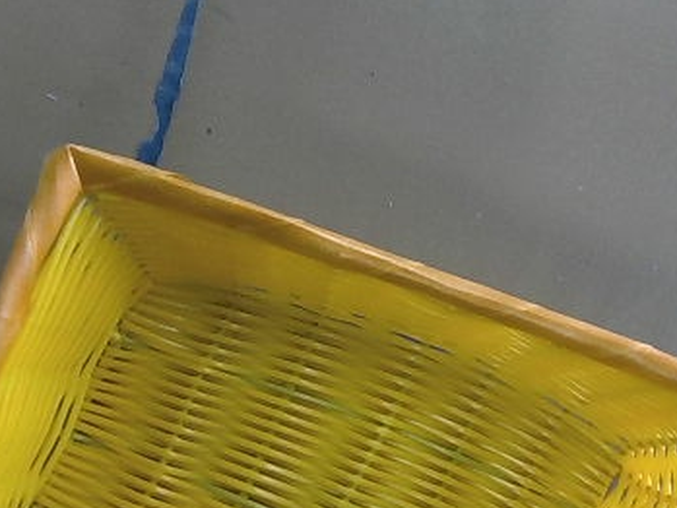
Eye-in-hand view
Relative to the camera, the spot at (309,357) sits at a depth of 37 centimetres.
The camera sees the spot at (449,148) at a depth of 38 centimetres.
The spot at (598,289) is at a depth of 39 centimetres.
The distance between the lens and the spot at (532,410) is 37 centimetres.
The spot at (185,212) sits 31 centimetres from the camera.
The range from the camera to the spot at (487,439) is 37 centimetres.
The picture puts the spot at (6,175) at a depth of 38 centimetres.
